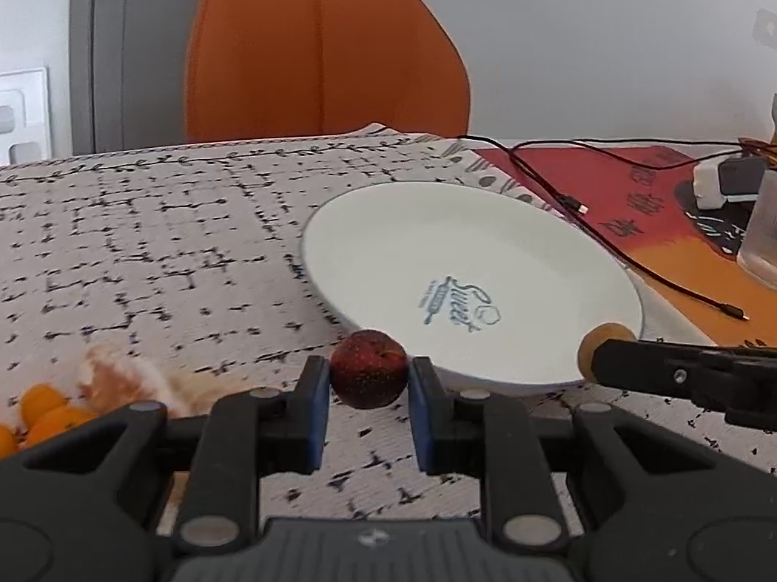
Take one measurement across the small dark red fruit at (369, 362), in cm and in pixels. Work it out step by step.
Physical size ≈ 2.2 cm
Endpoints: (369, 329), (369, 409)
Apparent size = 409 - 329 = 80 px
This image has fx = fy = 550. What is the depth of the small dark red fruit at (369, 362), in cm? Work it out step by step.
Distance = focal length · physical size / apparent size = 550 · 2.2 / 80 = 15.1 cm
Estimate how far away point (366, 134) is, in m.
0.58
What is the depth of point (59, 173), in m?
0.41
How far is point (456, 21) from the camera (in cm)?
129.1
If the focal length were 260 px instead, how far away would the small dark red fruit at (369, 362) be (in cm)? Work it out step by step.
Distance = focal length · physical size / apparent size = 260 · 2.2 / 80 = 7.2 cm
